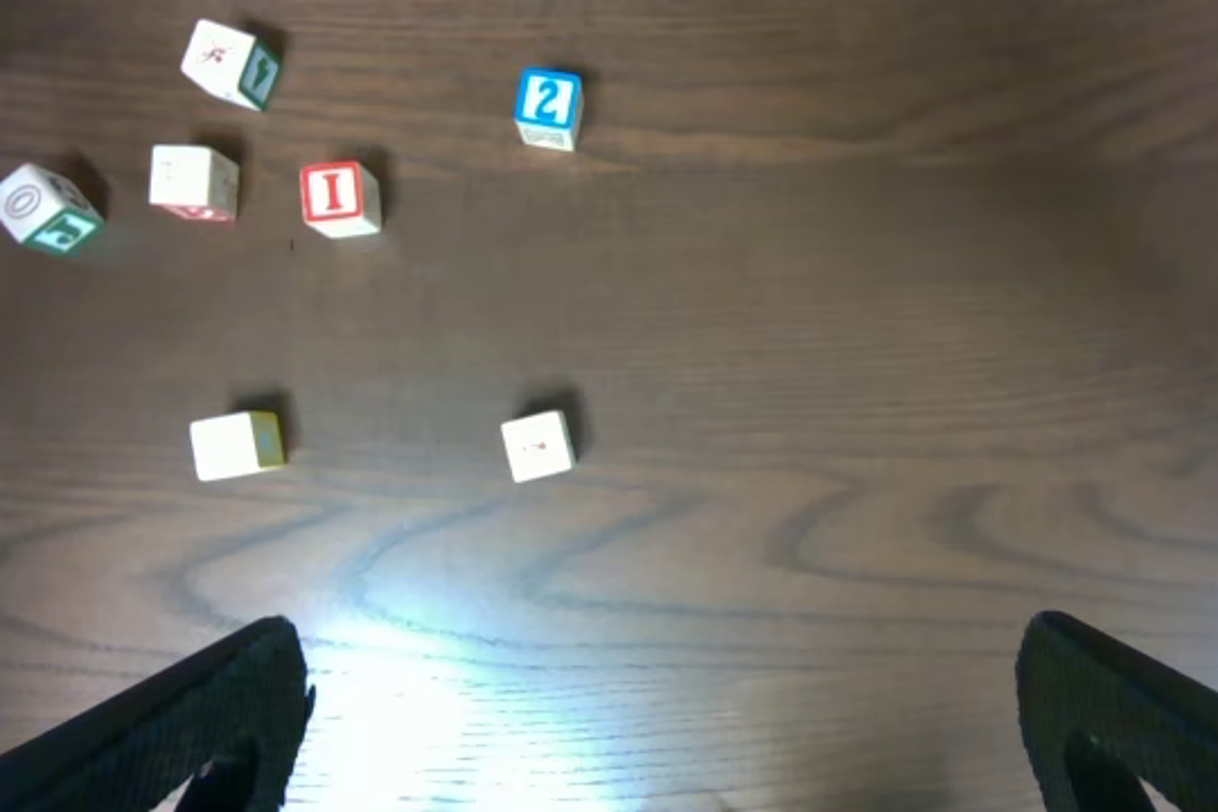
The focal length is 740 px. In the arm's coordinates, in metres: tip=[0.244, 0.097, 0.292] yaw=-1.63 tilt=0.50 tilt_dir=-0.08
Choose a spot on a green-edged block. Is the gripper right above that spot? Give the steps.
Green-edged block: at (73, 226)
Where the gripper would land: (645, 508)
Gap right in the image ≈ -0.305 m
Gap up in the image ≈ 0.147 m
Image right, in the arm's axes = (cos(yaw), sin(yaw)) = (cos(-1.63), sin(-1.63)) = (-0.059, -0.998)
Image up, in the arm's axes = (-sin(yaw), cos(yaw)) = (0.998, -0.059)
Move = gap right * image right + gap up * image up = -0.305 * (-0.059, -0.998) + 0.147 * (0.998, -0.059) = (0.165, 0.296) m
New position = tip + move = (0.244, 0.097) + (0.165, 0.296) = (0.409, 0.393) m
Length of the move = sqrt(0.165^2 + 0.296^2) = 0.339 m
Lined up (within 0.02 m)? 0.339 >= 0.02, so no
